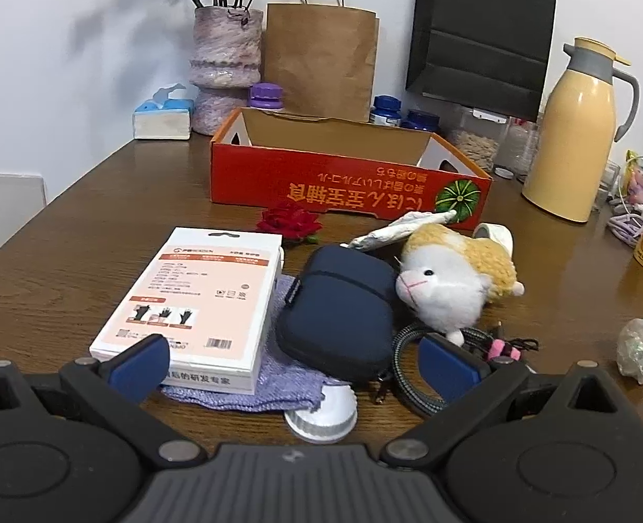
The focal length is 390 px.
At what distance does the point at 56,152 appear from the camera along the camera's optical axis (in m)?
0.75

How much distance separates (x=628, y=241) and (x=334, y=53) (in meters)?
0.62

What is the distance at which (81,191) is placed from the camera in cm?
40.5

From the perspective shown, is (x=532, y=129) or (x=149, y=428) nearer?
(x=149, y=428)

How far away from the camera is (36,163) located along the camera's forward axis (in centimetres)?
76.2

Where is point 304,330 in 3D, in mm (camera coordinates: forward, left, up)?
(214, 9, -39)

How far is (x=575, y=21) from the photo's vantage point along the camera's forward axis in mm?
630

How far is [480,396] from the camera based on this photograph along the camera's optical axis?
3.17 inches

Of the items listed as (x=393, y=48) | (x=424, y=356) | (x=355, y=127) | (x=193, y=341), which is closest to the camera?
(x=424, y=356)

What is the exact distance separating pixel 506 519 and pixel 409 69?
783 mm

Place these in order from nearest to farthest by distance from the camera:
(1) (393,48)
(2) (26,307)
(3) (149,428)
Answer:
(3) (149,428), (2) (26,307), (1) (393,48)

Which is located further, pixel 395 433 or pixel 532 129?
pixel 532 129

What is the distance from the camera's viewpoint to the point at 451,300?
238 millimetres

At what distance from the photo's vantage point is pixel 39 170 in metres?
0.77

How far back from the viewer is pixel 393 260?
14.11 inches

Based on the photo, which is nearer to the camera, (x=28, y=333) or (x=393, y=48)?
(x=28, y=333)

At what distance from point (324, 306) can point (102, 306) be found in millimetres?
162

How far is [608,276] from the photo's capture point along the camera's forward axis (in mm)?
418

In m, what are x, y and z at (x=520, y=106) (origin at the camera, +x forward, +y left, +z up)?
(0.633, -0.385, 0.288)

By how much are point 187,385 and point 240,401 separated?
30 millimetres

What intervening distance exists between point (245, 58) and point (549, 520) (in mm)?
688

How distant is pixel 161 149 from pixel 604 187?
0.84 m

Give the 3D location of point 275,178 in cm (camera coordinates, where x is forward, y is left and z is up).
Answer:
(40.5, 4.8, 8.7)
